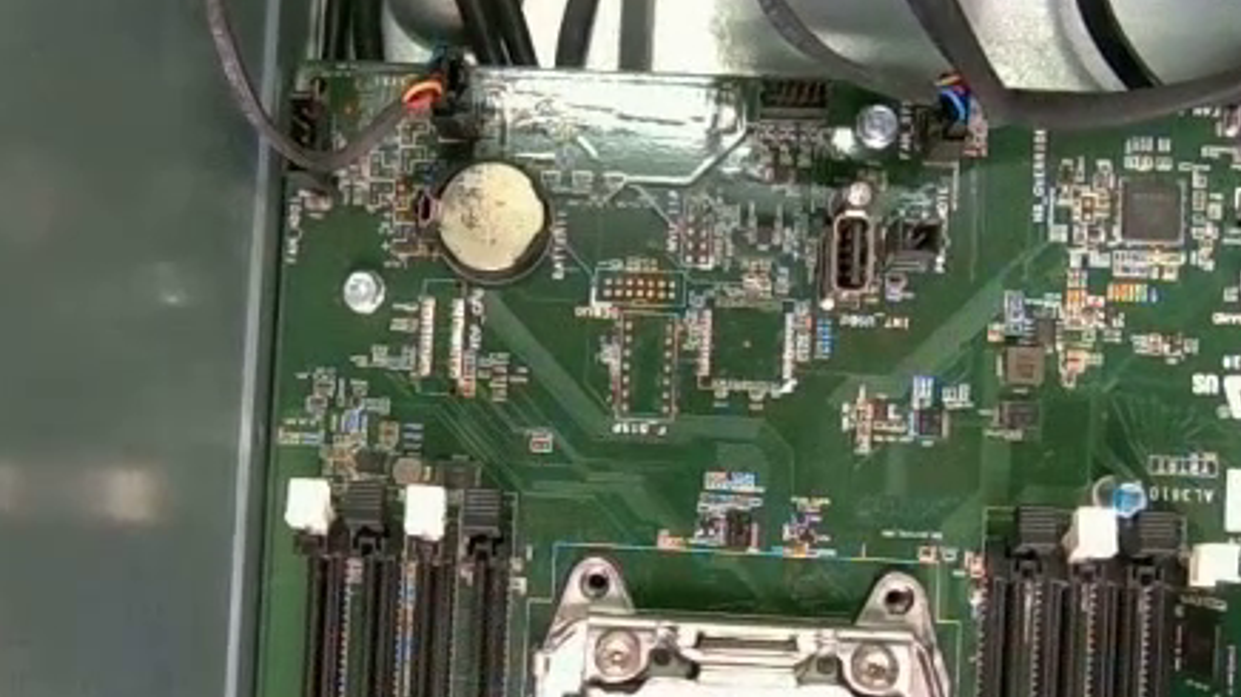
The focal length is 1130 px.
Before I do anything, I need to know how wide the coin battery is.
2.1cm

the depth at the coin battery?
20.6cm

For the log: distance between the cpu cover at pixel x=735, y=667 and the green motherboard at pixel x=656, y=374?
5.6cm

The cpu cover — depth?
20.3cm

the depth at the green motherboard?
21.1cm

